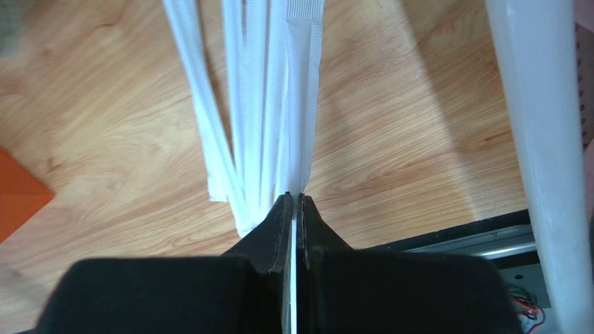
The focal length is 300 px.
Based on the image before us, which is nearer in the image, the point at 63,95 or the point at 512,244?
the point at 63,95

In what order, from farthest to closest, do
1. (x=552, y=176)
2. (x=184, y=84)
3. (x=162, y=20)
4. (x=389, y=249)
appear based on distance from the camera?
(x=389, y=249) → (x=184, y=84) → (x=162, y=20) → (x=552, y=176)

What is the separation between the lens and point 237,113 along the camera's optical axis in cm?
20.1

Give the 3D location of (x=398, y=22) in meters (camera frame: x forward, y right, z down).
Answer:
(0.157, 0.056, -0.076)

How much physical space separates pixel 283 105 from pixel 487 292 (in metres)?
0.172

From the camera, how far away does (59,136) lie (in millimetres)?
242

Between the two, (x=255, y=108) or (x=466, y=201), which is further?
(x=466, y=201)

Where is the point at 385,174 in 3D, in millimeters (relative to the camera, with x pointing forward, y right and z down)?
(217, 67, 6)

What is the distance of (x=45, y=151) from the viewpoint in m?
0.255

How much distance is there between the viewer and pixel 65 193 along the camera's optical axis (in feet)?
0.936

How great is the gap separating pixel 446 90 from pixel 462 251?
14.8 cm

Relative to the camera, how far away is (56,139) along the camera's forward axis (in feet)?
0.802

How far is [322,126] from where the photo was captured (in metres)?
0.200

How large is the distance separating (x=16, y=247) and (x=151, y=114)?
12.24 inches

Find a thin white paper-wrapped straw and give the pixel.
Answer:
(306,105)

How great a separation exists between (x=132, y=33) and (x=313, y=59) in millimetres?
112

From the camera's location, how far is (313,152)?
214 millimetres

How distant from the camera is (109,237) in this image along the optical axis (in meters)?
0.320
